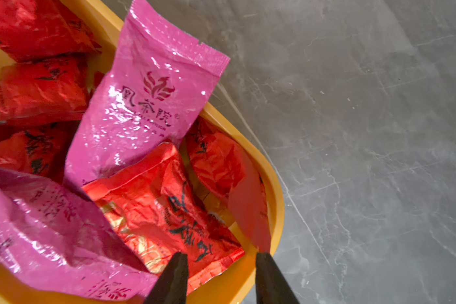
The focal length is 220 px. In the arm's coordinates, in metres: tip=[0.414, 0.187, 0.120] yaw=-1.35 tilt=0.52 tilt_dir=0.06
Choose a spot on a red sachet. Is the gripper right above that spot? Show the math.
Red sachet: pixel (156, 216)
Where the gripper would land: (213, 231)
Gap right in the picture ≈ -0.033 m
Gap up in the picture ≈ 0.012 m
Picture right, in the arm's axes = (cos(yaw), sin(yaw)) = (cos(-1.35), sin(-1.35)) = (0.219, -0.976)
Picture up, in the arm's axes = (-sin(yaw), cos(yaw)) = (0.976, 0.219)
Move = gap right × picture right + gap up × picture up = -0.033 × (0.219, -0.976) + 0.012 × (0.976, 0.219) = (0.004, 0.035) m
New position = tip + move = (0.414, 0.187) + (0.004, 0.035) = (0.418, 0.222) m
Distance to move = √(0.004² + 0.035²) = 0.035 m
Lined up (within 0.02 m)? 0.035 ≥ 0.02, so no
